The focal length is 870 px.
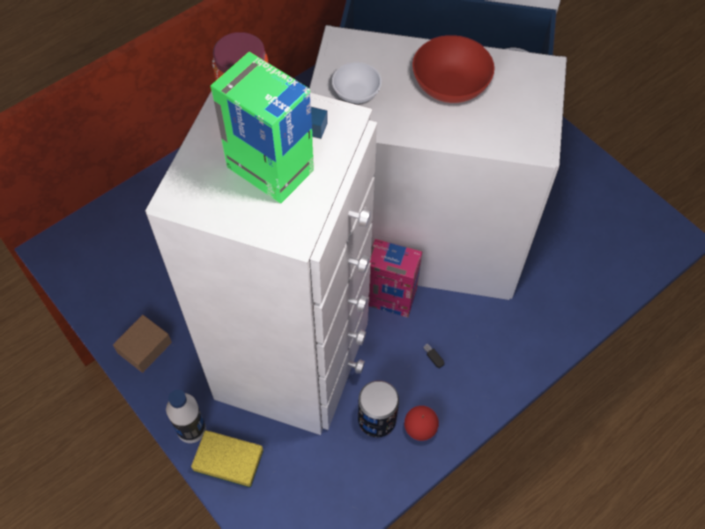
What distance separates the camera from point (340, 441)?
1.637 meters

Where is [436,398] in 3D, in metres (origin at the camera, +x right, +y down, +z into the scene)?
(0.163, 0.260, 1.680)

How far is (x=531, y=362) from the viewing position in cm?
171.9

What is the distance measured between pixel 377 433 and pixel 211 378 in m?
0.323

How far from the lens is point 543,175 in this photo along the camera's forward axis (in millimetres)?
1414

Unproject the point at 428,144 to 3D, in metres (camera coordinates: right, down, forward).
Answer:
(0.124, -0.196, 1.415)

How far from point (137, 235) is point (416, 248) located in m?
0.614

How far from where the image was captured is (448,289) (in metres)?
1.796

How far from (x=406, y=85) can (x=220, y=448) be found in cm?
73.5

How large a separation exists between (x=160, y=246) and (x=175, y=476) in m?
1.207

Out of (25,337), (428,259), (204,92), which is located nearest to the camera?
(428,259)

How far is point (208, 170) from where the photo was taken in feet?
3.755

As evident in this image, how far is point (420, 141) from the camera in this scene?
1418 mm

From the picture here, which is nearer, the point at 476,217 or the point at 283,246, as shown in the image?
the point at 283,246

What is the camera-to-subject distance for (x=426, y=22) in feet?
5.561

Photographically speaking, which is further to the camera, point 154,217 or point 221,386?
point 221,386

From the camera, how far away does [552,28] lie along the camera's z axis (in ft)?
5.241
